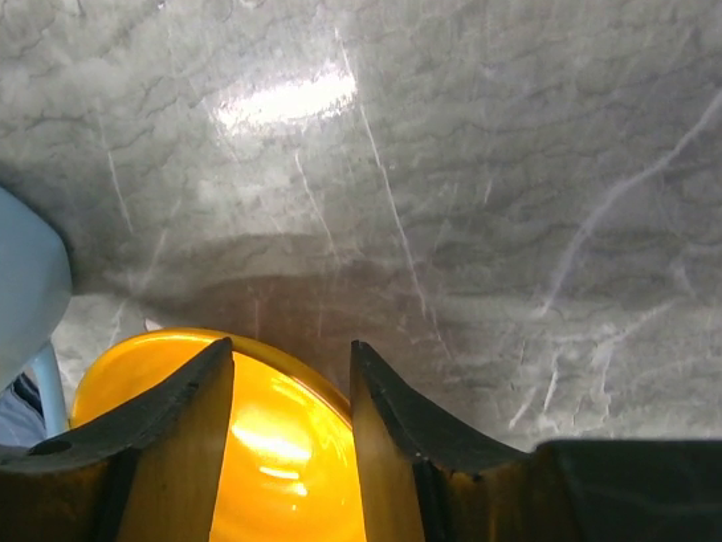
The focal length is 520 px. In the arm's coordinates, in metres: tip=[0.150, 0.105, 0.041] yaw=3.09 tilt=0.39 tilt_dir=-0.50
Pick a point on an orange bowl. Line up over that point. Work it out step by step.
Orange bowl: at (288, 534)
Going straight down, the gripper lands at: (327, 284)
Gap right in the picture ≈ -0.002 m
Gap up in the picture ≈ -0.104 m
Picture right, in the arm's axes = (cos(yaw), sin(yaw)) = (cos(3.09), sin(3.09)) = (-0.999, 0.052)
Picture up, in the arm's axes = (-sin(yaw), cos(yaw)) = (-0.052, -0.999)
Move = gap right × picture right + gap up × picture up = -0.002 × (-0.999, 0.052) + (-0.104) × (-0.052, -0.999) = (0.007, 0.104) m
Target = tip + move = (0.150, 0.105) + (0.007, 0.104) = (0.157, 0.209) m
Distance to move = √(0.007² + 0.104²) = 0.104 m
Lined up before moving (within 0.02 m)? 0.104 ≥ 0.02, so no
